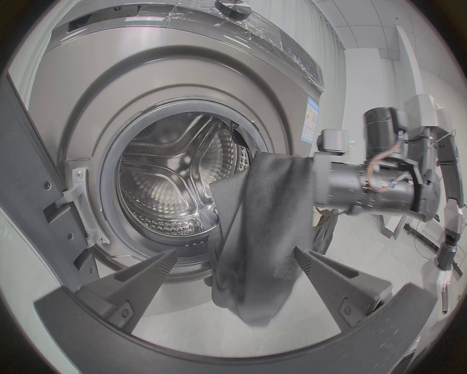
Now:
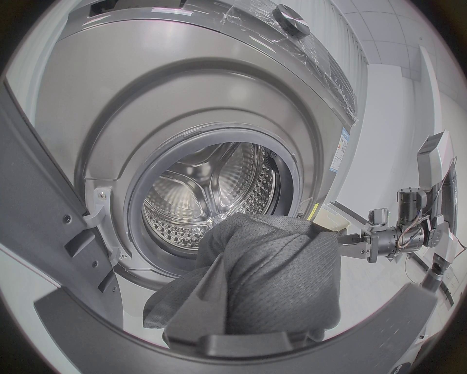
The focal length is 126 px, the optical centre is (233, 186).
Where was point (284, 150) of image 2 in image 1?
[242, 118]
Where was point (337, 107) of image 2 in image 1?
[296, 77]
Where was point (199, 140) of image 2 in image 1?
[155, 112]
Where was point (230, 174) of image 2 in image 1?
[210, 164]
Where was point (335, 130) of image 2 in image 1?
[298, 98]
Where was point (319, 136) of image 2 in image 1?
[280, 104]
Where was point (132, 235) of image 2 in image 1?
[106, 213]
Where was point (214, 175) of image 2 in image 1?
[194, 166]
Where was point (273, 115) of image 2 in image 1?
[224, 86]
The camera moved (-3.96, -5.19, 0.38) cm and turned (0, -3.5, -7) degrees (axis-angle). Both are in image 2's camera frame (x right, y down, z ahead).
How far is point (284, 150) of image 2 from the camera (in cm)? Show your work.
Match in image 1: (242, 118)
Lens distortion: too large to triangulate
Estimated depth ≈ 18.6 cm
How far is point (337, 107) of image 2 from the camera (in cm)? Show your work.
Match in image 1: (296, 77)
Lens distortion: too large to triangulate
Estimated depth ≈ 18.5 cm
